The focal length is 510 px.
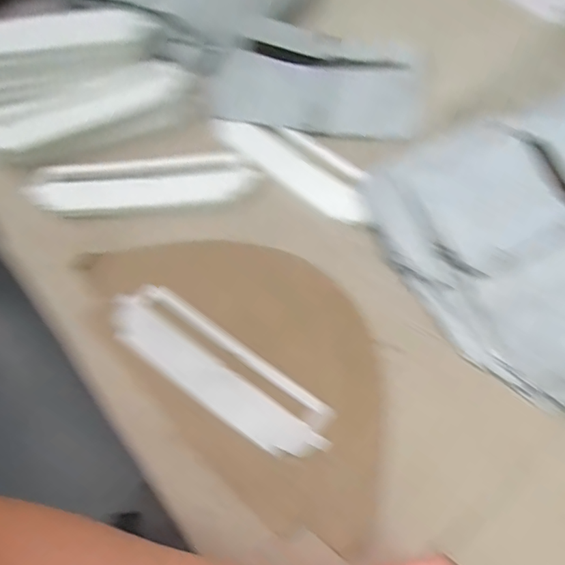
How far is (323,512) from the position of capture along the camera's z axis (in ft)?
1.020

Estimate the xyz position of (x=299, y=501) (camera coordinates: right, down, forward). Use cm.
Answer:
(1.1, 14.4, 31.6)

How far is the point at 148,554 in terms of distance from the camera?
11.08 inches

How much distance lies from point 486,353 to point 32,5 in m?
0.627

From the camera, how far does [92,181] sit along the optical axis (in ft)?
1.564

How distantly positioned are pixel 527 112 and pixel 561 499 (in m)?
0.309

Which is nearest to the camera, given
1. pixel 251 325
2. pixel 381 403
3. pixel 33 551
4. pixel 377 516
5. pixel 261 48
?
pixel 33 551

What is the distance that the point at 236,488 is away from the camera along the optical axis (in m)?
0.324

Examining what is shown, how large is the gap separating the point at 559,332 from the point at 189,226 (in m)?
0.311

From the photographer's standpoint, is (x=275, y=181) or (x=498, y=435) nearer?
(x=498, y=435)

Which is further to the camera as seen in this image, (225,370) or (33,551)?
(225,370)

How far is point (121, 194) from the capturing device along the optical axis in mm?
475

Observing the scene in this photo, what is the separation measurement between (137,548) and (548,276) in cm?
31.9

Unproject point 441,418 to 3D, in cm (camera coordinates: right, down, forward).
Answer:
(11.1, 9.5, 33.5)

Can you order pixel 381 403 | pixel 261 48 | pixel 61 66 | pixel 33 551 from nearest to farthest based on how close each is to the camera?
pixel 33 551 < pixel 381 403 < pixel 261 48 < pixel 61 66

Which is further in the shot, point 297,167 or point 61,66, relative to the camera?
point 61,66

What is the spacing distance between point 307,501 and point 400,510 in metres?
0.061

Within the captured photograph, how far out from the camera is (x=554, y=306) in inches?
13.24

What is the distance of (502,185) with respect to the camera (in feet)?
1.258

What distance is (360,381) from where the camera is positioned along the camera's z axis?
14.17 inches

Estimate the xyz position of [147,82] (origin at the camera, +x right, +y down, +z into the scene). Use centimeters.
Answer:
(-12.3, -18.1, 50.7)

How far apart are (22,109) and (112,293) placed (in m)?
0.225

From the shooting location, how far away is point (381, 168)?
0.444 meters
